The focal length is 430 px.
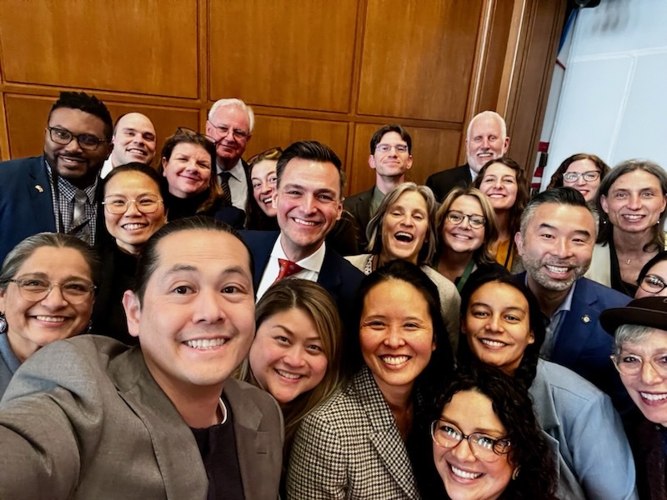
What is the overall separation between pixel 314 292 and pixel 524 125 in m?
4.64

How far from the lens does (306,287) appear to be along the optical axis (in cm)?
171

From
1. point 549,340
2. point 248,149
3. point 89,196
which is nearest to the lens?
point 549,340

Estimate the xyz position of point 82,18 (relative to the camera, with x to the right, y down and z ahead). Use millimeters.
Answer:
(-2094, -1927, 3586)

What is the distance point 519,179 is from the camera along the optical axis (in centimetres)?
307

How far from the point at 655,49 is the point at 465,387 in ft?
16.2

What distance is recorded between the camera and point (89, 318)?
160cm

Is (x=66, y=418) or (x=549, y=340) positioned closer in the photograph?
(x=66, y=418)

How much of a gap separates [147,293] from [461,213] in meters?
2.00

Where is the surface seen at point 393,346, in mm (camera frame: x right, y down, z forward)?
(219, 354, 1582)

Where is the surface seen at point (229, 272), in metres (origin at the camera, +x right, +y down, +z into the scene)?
(-0.25, 0.06, 1.05)

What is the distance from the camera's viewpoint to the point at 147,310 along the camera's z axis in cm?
104

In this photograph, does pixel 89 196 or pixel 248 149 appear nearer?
pixel 89 196

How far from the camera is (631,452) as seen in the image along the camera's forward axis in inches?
64.2

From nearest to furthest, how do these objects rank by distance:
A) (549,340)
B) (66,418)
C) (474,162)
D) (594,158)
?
1. (66,418)
2. (549,340)
3. (594,158)
4. (474,162)

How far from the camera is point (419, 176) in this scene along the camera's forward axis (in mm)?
5508

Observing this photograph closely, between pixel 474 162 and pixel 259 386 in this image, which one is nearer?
pixel 259 386

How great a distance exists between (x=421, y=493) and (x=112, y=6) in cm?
424

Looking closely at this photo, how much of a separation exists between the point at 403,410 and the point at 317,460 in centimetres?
46

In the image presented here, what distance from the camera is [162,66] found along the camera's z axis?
3.99 metres

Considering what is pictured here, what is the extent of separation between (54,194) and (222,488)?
84.5 inches

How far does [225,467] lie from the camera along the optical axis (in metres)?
1.10

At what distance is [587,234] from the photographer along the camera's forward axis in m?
2.15
